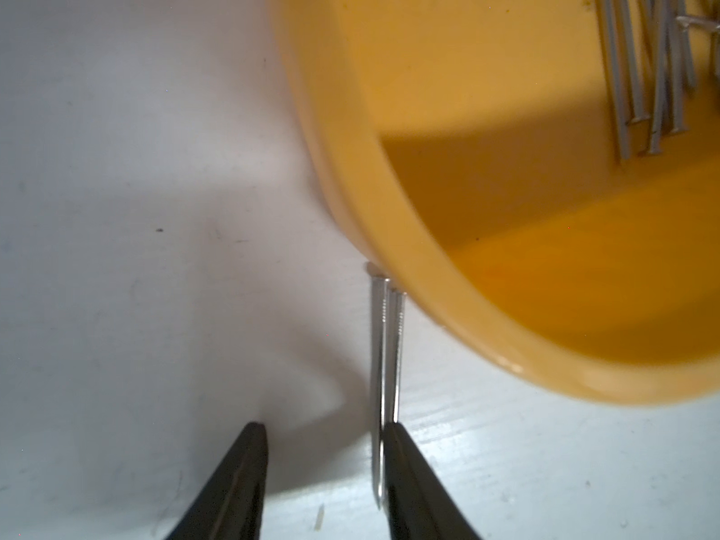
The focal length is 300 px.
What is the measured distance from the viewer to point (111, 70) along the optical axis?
0.08 meters

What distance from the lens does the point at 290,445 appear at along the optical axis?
9.7 cm

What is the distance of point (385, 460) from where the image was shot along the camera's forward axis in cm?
9.7

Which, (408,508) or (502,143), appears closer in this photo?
(408,508)

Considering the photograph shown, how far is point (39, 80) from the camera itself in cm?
7.3

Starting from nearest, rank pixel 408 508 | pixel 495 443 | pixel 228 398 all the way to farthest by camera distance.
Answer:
pixel 408 508 < pixel 228 398 < pixel 495 443

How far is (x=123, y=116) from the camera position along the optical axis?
0.260 feet

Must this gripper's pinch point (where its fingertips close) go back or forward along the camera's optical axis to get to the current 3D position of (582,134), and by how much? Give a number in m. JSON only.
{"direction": "forward", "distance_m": 0.024}

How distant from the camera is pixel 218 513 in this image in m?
0.06

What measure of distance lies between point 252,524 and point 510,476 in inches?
3.72

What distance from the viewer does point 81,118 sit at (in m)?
0.08

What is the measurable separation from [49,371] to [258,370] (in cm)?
5.8

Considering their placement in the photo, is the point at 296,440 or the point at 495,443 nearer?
the point at 296,440

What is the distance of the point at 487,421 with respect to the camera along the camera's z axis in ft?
0.39

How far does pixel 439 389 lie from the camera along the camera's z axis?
11.1cm

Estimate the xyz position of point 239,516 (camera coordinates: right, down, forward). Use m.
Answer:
(-0.029, 0.055, 0.070)

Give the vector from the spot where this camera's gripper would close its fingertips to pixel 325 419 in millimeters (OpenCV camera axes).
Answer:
(-1, -2, 5)

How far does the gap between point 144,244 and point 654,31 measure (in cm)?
19.1

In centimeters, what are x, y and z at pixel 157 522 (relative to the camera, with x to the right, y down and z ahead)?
(-6.2, 7.2, 8.7)

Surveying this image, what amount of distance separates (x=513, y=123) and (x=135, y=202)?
126 millimetres

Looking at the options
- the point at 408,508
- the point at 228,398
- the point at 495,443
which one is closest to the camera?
the point at 408,508

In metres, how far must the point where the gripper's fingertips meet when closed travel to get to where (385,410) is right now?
0.02

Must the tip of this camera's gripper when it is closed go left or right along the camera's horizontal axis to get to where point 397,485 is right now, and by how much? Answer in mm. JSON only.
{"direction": "right", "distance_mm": 19}

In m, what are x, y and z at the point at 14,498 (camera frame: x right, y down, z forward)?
(-0.098, 0.061, 0.077)

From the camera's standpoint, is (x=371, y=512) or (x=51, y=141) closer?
(x=51, y=141)

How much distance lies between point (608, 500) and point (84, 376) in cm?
19.6

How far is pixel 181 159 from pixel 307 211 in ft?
0.13
